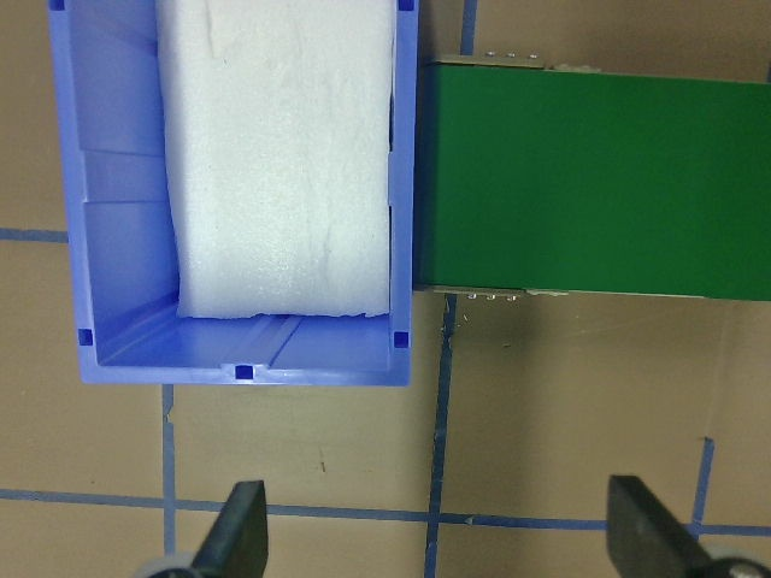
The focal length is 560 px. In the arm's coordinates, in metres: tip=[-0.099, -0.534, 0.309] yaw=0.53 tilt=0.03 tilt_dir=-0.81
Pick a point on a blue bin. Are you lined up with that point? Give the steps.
Blue bin: pixel (135, 340)
Spot straight below the gripper: (409, 345)
Gap right in the picture: about -0.185 m
Gap up in the picture: about -0.002 m
Picture right, in the arm's axes = (cos(yaw), sin(yaw)) = (cos(0.53), sin(0.53)) = (0.863, 0.506)
Picture up, in the arm's axes = (-sin(yaw), cos(yaw)) = (-0.506, 0.863)
Move = gap right * picture right + gap up * picture up = -0.185 * (0.863, 0.506) + (-0.002) * (-0.506, 0.863) = (-0.159, -0.095) m
Target = tip + move = (-0.099, -0.534) + (-0.159, -0.095) = (-0.258, -0.629) m
Distance to move = sqrt((-0.159)^2 + (-0.095)^2) = 0.185 m
Lined up (within 0.02 m)? 0.185 >= 0.02, so no
